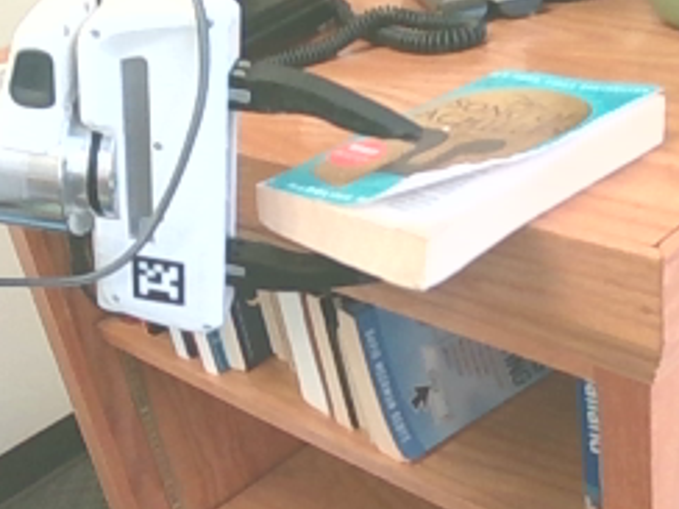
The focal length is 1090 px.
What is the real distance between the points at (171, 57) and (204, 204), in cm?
8.3
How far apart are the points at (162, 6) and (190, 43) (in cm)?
2.1
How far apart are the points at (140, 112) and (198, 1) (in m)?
0.07
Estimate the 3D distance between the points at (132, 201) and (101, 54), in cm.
8.7
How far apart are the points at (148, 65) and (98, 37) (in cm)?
2.7
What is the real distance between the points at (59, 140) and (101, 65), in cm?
4.4
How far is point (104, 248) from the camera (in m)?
0.62
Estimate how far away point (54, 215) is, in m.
0.58
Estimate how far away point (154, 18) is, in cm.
52.6
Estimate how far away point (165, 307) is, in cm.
64.0
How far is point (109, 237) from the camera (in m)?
0.61
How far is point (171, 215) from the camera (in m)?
0.60
